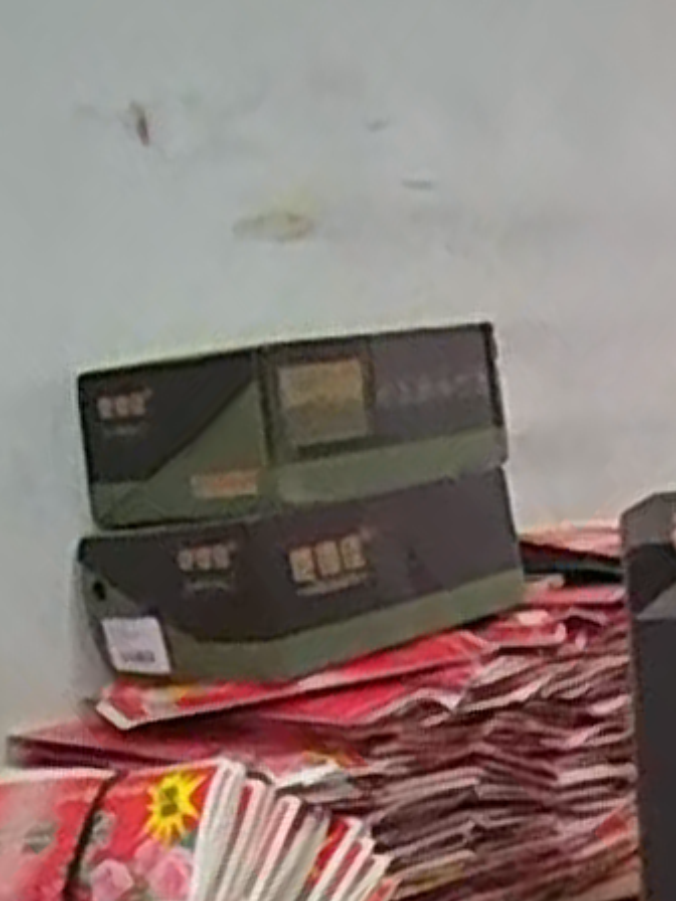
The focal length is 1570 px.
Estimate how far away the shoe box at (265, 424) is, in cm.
133.6
